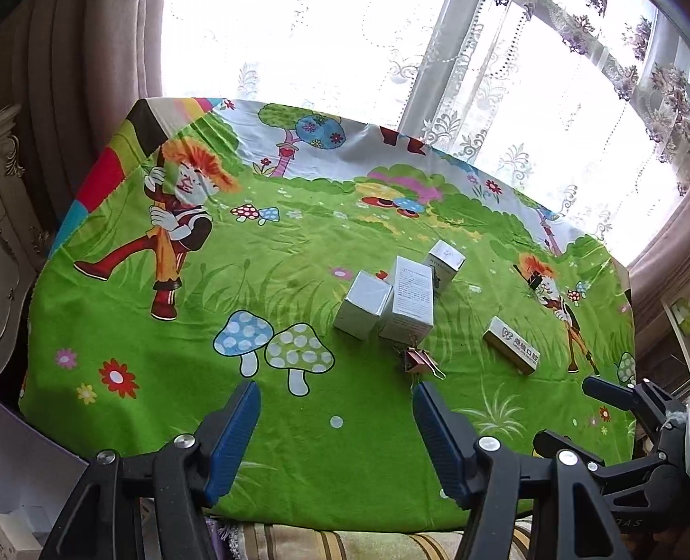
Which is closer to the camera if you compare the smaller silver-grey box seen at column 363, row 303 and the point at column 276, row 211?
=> smaller silver-grey box seen at column 363, row 303
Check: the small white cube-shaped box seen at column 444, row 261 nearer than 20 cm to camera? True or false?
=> False.
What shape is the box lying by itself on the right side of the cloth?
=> Long rectangular block
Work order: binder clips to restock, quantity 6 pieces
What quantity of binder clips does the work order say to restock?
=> 6 pieces
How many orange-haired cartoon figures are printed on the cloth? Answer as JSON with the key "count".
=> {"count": 2}
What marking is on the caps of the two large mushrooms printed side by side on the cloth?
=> Pale polka dots
